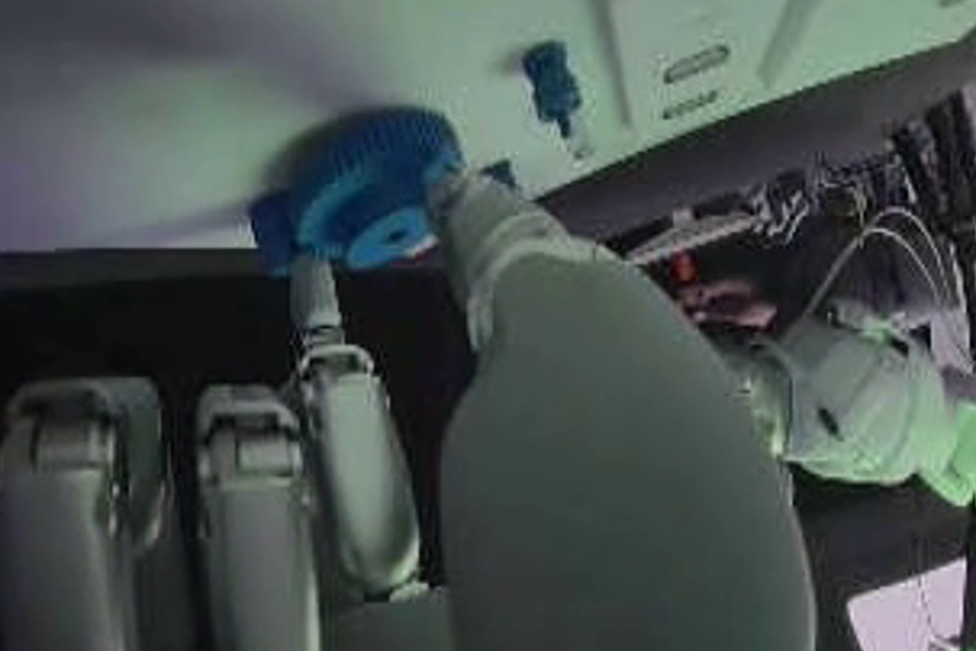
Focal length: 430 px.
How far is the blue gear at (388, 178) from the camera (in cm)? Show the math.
Actual size ≈ 7.4 cm
Edge pixels: (278, 271), (450, 126)
Size in the image = √((450 - 278)² + (271 - 126)²) = 225 px
Depth = focal length · actual size / size in the image = 430 · 7.4 / 225 = 14.1 cm
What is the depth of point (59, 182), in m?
0.09
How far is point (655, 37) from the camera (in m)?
0.10
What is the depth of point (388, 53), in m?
0.10
